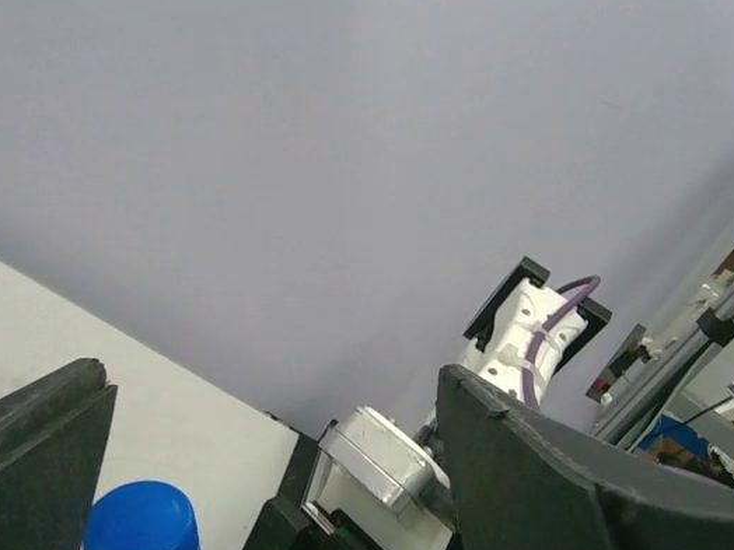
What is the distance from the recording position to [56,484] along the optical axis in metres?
0.107

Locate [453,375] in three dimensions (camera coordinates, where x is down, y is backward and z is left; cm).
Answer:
(2.3, -13.8, -1.9)

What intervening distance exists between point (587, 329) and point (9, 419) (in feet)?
1.759

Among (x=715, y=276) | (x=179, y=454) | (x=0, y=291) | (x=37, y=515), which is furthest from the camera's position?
(x=715, y=276)

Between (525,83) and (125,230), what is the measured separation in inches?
21.46

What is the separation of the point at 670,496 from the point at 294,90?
71.9 cm

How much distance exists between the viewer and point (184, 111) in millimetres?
755

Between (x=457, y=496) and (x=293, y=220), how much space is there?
0.679 meters

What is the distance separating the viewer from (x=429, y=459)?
231 millimetres

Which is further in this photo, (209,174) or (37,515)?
(209,174)

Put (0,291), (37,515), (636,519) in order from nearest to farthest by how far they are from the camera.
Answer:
(636,519)
(37,515)
(0,291)

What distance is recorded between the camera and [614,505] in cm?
6.9

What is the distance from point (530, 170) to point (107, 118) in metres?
0.538

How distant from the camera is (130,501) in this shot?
6.09 inches

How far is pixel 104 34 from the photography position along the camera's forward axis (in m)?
0.731

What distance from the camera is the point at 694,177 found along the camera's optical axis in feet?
2.494

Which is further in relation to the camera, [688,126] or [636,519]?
[688,126]

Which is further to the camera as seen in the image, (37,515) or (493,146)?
(493,146)

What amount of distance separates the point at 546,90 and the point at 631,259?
0.769 ft

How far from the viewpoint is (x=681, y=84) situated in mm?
728

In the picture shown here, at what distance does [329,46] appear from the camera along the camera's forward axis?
0.719 metres

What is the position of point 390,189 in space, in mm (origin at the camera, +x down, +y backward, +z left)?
(-105, -768, -26)

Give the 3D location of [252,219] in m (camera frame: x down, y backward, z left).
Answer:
(-0.074, -0.793, 0.152)
